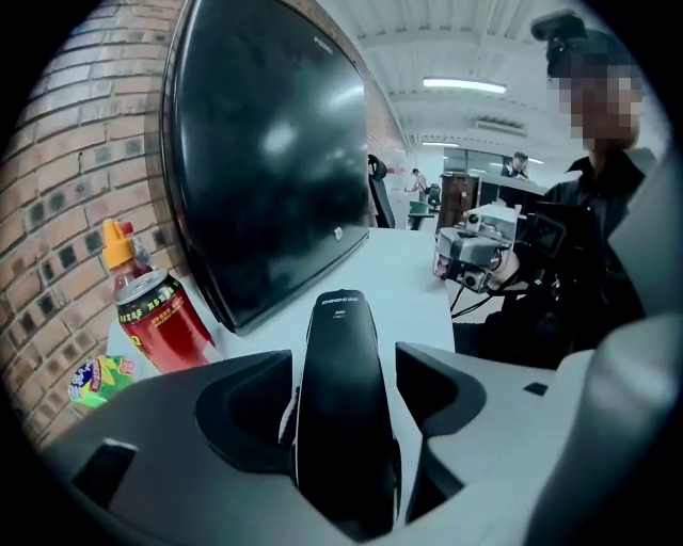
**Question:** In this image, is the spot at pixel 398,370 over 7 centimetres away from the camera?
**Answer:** yes

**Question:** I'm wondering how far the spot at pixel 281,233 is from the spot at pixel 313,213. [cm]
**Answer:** 6.5 centimetres

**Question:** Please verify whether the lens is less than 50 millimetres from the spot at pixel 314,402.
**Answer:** no

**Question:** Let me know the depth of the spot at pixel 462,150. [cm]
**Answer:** 337.5 centimetres

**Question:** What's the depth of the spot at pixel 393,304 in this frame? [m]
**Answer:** 0.222 metres

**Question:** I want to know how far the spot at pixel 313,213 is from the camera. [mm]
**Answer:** 223 millimetres

